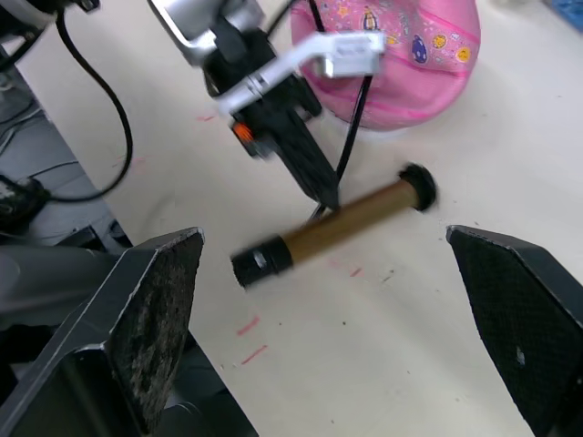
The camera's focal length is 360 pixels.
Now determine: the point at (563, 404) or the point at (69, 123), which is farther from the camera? point at (69, 123)
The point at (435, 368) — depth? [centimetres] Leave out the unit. 27
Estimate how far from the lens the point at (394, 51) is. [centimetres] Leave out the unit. 34
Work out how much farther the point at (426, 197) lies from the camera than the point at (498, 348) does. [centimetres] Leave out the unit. 25
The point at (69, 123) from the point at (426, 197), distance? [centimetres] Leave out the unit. 38
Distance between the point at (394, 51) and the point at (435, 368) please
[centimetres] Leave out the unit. 28
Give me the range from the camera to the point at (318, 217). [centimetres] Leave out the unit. 31
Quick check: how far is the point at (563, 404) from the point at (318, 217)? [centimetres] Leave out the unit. 26
